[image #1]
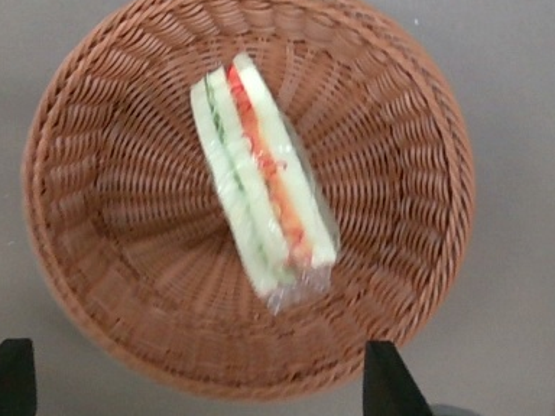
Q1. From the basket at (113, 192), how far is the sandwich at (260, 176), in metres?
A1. The basket at (113, 192) and the sandwich at (260, 176) are 0.15 m apart.

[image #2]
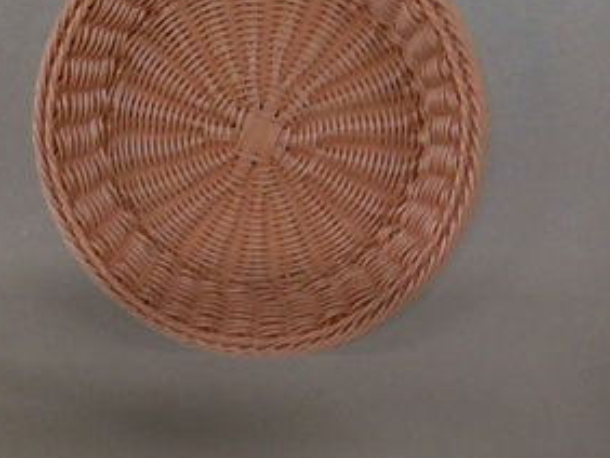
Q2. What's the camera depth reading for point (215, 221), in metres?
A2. Along the camera's viewing axis, point (215, 221) is 0.61 m out.

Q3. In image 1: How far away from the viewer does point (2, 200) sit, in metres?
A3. The image puts point (2, 200) at a depth of 0.42 m.

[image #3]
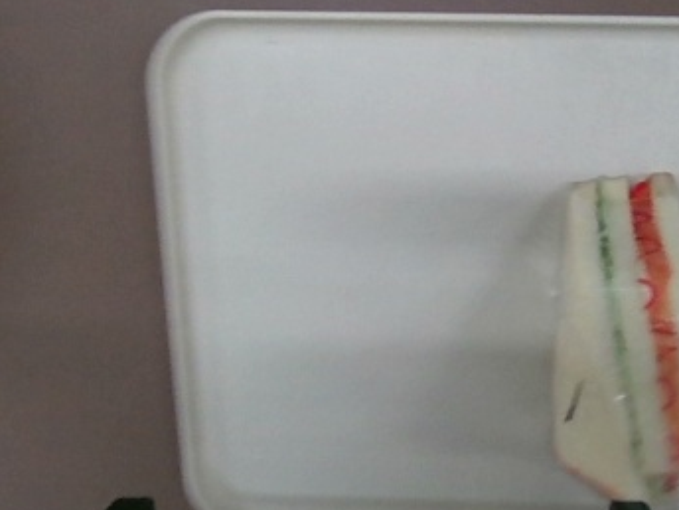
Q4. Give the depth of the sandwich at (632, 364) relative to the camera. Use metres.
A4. The scene depth at the sandwich at (632, 364) is 0.29 m.

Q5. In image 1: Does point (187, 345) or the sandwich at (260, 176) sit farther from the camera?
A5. Between point (187, 345) and the sandwich at (260, 176), the more distant from the lens is point (187, 345).

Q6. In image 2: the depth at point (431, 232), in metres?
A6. Along the camera's viewing axis, point (431, 232) is 0.57 m out.

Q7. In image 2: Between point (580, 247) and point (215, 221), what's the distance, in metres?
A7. The direct distance between point (580, 247) and point (215, 221) works out to 0.27 m.

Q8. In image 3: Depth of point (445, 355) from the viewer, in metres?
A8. Point (445, 355) has a depth from the camera of 0.38 m.

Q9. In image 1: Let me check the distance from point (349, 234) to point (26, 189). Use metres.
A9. Taking depth into account, point (349, 234) and point (26, 189) are 0.22 m apart.

